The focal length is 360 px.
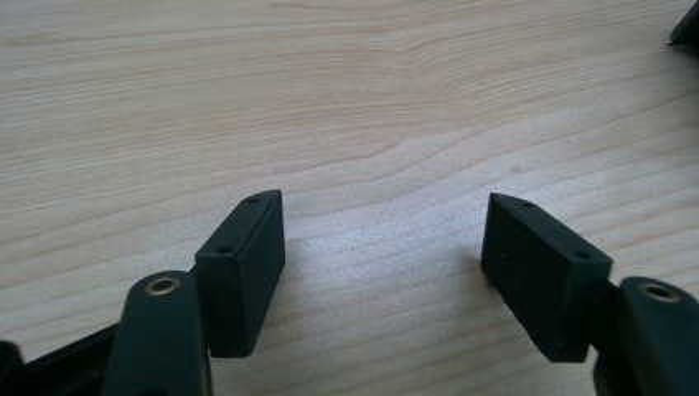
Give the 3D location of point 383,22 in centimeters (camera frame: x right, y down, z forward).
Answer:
(1.6, -8.2, 16.7)

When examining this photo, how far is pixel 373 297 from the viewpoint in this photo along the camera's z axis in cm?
10.3

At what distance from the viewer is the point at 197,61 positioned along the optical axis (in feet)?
0.499

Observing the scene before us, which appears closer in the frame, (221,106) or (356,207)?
(356,207)

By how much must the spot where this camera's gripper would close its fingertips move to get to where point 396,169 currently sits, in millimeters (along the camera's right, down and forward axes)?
(7, -18, 12)

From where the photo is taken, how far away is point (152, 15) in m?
0.168

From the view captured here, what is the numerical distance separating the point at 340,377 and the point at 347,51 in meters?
0.127

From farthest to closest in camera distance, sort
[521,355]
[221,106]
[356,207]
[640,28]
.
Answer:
[640,28] → [221,106] → [356,207] → [521,355]

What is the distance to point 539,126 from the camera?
13.7 centimetres

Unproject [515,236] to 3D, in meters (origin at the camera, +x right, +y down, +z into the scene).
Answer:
(0.037, 0.009, 0.080)

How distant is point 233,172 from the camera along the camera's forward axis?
4.89 inches

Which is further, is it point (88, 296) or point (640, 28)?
point (640, 28)

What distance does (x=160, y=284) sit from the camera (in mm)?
65

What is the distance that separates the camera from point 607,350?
6.1 centimetres

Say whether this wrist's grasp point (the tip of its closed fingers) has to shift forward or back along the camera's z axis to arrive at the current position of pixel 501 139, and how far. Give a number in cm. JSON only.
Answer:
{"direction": "forward", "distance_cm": 2.0}

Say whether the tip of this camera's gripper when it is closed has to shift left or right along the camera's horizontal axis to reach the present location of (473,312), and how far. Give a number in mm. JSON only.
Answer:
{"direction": "right", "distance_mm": 26}

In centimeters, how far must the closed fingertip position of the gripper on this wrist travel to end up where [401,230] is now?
0.7

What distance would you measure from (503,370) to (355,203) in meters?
0.063

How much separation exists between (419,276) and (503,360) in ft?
0.101

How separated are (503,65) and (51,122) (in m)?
0.182

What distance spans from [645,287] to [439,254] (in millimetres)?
54

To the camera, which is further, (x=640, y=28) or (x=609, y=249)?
(x=640, y=28)

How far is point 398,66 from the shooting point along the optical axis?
0.152 metres

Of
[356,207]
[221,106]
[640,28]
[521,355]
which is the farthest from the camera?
[640,28]

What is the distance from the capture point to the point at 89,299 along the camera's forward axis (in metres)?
0.102

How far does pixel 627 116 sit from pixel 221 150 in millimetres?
157

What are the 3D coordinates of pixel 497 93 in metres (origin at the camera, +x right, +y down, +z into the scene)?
(0.060, -0.043, 0.145)
